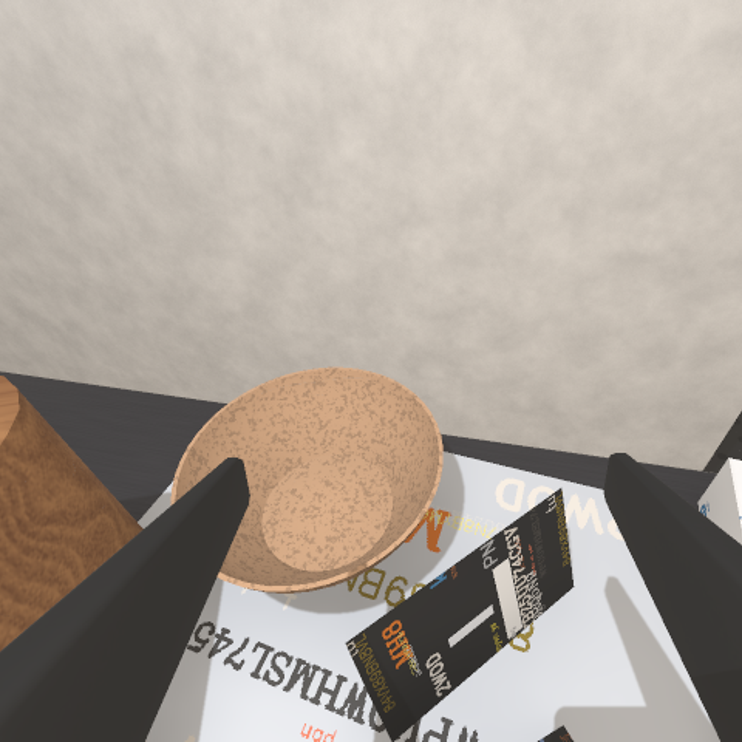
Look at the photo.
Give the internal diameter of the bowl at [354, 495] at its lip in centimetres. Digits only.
11.0
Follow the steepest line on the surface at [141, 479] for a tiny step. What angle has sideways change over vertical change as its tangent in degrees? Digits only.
90
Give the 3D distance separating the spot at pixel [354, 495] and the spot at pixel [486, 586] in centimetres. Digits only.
8.7
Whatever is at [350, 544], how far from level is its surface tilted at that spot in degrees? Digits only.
0
